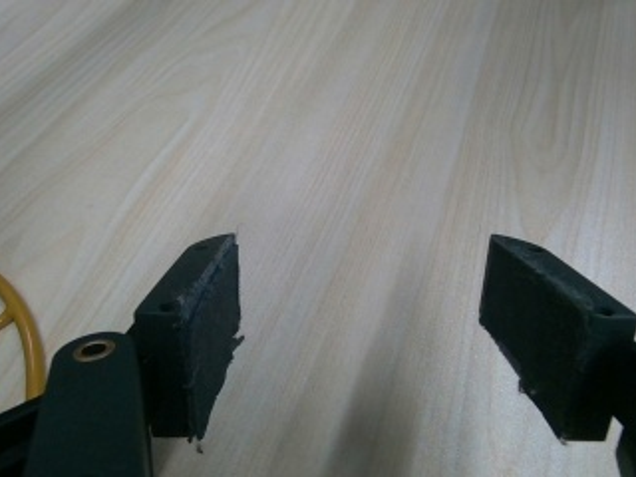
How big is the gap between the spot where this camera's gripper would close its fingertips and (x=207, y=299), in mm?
46

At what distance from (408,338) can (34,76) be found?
0.23m

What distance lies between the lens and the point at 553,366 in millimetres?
74

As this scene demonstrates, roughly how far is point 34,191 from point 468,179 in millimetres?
184

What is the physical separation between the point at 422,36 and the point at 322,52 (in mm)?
57

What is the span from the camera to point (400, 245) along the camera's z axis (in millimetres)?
165

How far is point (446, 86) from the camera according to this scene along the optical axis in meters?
0.22

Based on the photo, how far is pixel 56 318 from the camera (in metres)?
0.15

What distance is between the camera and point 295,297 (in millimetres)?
154

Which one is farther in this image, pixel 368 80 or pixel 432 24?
pixel 432 24

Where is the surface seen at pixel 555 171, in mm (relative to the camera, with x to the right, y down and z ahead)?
(102, -29, 183)

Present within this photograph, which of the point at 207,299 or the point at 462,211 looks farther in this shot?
the point at 462,211

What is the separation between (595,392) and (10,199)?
0.21 meters

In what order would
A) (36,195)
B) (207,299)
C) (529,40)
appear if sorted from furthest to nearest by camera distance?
(529,40) > (36,195) > (207,299)

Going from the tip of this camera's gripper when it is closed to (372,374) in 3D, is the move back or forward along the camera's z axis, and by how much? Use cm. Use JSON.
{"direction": "forward", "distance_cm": 2.5}

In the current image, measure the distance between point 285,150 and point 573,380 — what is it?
0.493 ft

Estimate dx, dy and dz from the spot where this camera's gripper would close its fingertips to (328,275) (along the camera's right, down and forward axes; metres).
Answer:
(-0.007, 0.006, 0.046)

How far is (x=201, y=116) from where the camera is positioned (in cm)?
20.7

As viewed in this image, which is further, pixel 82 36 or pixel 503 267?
pixel 82 36

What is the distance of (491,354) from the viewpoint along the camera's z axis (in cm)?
14.1

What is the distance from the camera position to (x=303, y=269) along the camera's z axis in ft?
0.53

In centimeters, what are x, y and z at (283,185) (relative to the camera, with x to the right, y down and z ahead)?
(-1.5, -2.2, 18.3)

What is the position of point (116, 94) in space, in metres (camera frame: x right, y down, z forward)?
(-0.101, -0.073, 0.218)

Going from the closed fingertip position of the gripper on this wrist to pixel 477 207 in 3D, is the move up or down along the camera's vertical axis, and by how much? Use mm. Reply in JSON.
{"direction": "up", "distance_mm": 20}

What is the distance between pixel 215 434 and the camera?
130 millimetres

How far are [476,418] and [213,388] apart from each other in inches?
3.41

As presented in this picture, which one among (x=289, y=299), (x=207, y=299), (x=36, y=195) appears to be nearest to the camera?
(x=207, y=299)
